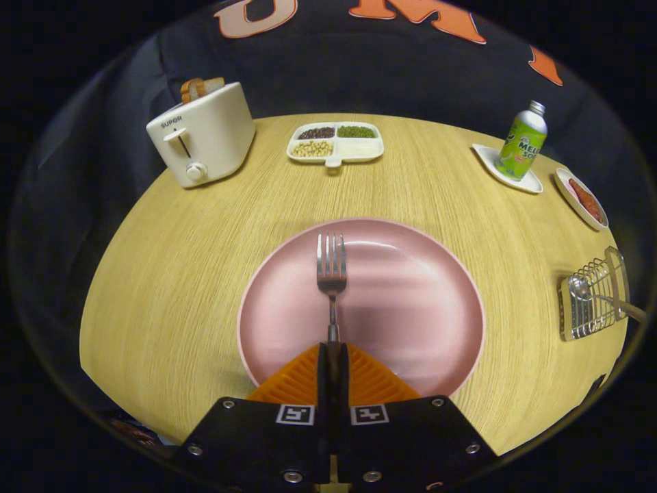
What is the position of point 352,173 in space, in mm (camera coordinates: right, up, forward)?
(35, 126, 321)

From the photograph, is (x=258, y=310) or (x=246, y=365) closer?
(x=246, y=365)

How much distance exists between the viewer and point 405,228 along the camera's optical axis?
217 mm

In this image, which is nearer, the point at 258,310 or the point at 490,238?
the point at 258,310

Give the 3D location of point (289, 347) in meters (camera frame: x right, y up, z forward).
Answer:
(-0.034, -0.098, 0.171)

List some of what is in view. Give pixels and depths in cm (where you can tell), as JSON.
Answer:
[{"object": "cream toaster", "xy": [202, 134], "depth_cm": 24.4}, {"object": "green bottle", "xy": [523, 142]}, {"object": "wire cutlery holder", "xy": [591, 302]}, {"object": "white coaster", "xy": [522, 185]}, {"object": "white divided tray", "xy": [335, 144], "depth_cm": 34.8}, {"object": "round wooden table", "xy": [178, 274], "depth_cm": 23.3}]

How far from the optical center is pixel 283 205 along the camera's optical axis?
288 mm

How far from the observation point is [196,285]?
0.223 m

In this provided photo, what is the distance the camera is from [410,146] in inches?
14.50

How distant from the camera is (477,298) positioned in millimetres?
163

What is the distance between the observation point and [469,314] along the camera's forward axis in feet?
0.542

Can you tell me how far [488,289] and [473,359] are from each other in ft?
0.326

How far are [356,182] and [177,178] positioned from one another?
0.302 metres

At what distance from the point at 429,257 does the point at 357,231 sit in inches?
3.15

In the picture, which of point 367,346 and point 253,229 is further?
point 253,229

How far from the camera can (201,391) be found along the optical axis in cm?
15.0

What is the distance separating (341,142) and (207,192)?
24.8 centimetres

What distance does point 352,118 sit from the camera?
469 mm
